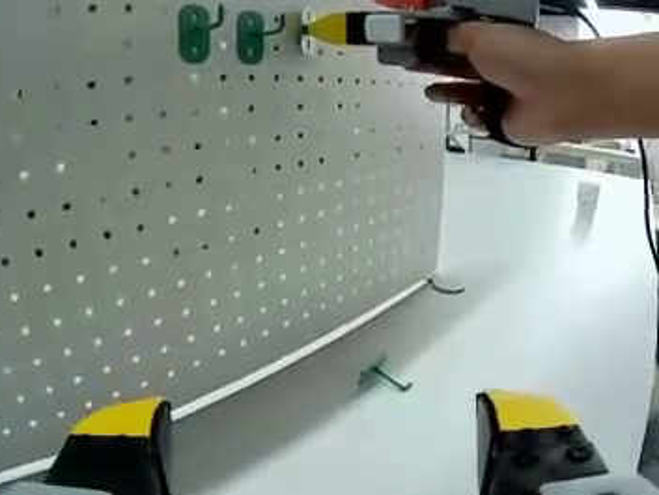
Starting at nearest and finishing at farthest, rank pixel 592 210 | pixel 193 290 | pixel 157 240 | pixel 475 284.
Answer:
pixel 157 240
pixel 193 290
pixel 475 284
pixel 592 210

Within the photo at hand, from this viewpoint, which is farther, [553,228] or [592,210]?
[592,210]

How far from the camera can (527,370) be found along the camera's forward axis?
0.373 meters

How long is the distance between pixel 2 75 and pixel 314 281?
1.095 ft

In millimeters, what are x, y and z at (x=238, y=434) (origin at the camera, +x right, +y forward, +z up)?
(-78, 309, -162)

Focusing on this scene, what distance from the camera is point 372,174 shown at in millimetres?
429

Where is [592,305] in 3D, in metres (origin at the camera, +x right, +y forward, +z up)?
(0.385, 0.483, -0.092)

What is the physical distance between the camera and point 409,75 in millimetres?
438

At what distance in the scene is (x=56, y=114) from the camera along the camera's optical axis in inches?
7.68

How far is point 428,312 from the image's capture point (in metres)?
0.504

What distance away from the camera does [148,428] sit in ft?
0.286

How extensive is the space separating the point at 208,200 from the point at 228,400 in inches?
7.47

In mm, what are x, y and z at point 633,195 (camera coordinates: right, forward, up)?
(1135, 1142, 169)

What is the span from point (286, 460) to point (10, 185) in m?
0.281

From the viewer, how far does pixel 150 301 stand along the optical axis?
10.96 inches

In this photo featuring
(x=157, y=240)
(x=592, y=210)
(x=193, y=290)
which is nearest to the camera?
(x=157, y=240)

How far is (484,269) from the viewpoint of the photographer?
0.624 m

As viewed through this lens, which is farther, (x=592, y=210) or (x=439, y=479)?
(x=592, y=210)

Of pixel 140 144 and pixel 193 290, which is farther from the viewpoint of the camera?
pixel 193 290

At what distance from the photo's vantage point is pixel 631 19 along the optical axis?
3588 mm

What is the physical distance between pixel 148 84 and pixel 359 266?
0.300 meters

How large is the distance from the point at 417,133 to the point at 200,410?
400mm

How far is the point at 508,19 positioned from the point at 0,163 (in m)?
0.339
